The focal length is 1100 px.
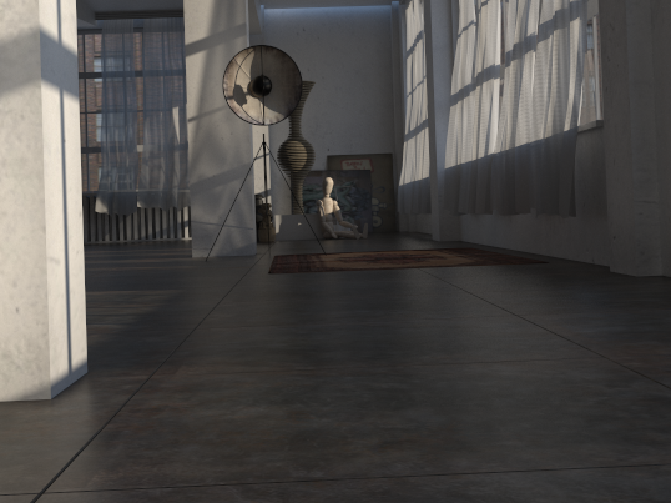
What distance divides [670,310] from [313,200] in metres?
15.5

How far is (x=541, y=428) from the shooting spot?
1879mm

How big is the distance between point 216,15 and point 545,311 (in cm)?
719

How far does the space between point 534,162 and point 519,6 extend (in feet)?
4.85

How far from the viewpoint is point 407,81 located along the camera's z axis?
696 inches

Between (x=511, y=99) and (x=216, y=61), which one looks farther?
(x=216, y=61)

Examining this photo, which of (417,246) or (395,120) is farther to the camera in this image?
(395,120)

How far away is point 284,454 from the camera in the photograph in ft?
5.75

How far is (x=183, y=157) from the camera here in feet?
61.8

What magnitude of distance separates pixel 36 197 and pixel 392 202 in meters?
17.0

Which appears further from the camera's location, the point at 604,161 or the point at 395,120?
the point at 395,120

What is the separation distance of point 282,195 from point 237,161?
351 inches

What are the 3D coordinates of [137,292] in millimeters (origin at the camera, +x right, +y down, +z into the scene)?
(-1021, 210, 5738)

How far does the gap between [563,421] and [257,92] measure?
822 cm

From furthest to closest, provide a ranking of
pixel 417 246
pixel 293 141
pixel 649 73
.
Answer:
pixel 293 141
pixel 417 246
pixel 649 73

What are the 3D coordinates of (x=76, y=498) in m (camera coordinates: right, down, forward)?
(-0.35, 0.34, 1.53)

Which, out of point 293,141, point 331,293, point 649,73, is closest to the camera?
point 331,293

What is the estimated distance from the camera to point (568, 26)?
684 centimetres

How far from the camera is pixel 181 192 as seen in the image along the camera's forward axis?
18.5 metres

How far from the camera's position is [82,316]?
108 inches

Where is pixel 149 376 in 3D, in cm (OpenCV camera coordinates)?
(-45, 30, 268)

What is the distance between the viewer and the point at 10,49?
7.75 ft

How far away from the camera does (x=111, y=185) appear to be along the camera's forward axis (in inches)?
740
